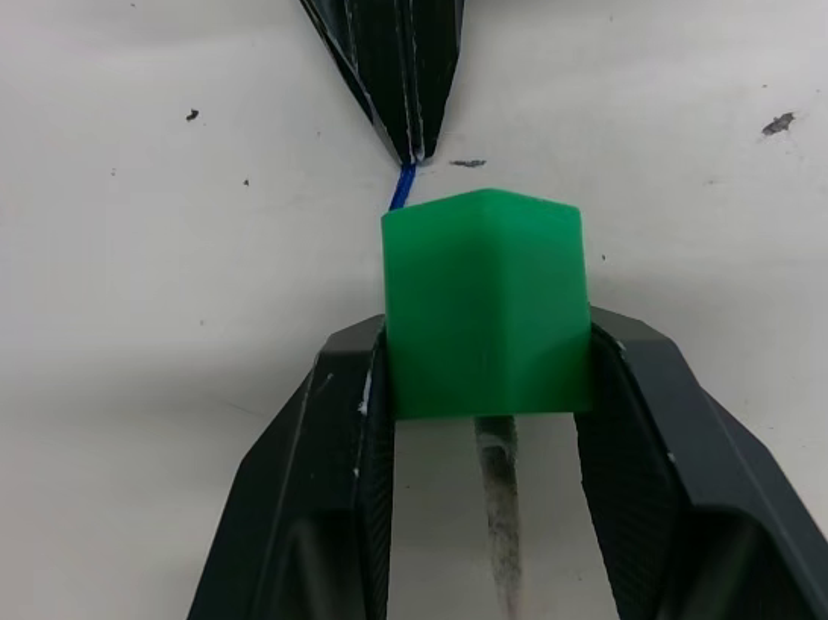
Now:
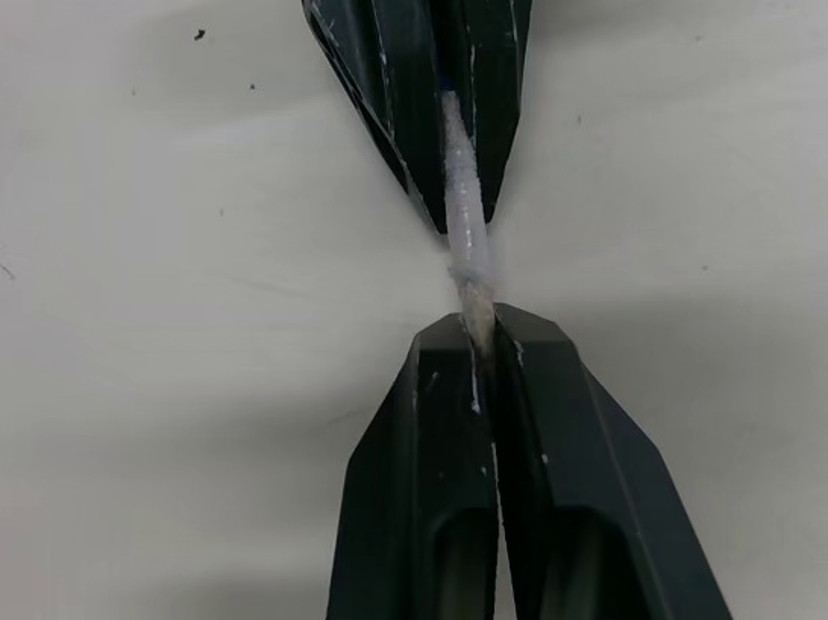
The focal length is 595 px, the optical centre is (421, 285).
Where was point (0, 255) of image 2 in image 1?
out of view
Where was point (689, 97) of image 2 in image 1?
[695, 242]
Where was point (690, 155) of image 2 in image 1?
[690, 304]
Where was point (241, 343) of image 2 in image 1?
[215, 463]
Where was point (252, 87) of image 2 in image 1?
[246, 184]
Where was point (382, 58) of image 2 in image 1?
moved
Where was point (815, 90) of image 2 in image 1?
[817, 246]
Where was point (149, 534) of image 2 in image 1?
out of view
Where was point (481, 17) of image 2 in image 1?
moved
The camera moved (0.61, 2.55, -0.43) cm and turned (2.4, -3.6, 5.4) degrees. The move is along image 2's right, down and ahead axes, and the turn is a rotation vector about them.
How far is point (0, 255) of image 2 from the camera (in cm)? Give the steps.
In image 1: out of view, so can't triangulate
Depth by eye ≈ 10.3 cm
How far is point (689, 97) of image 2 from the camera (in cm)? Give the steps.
In image 1: (695, 242)
Lens distortion: small
Corrected for the turn = (695, 242) rotated by (-2.4, 3.6, -5.4) degrees = (736, 238)
Disparity in y = 238 - 97 = 141 px
Pixels from centre = 238 - 285 = -47 px
Depth = (focal length · move down - pixels from centre · move ahead) / disparity = (595 · 2.55 - (-47) · (-0.43)) / 141 = (1517.25 - 20.21) / 141 = 1497.04 / 141 = 10.6 cm
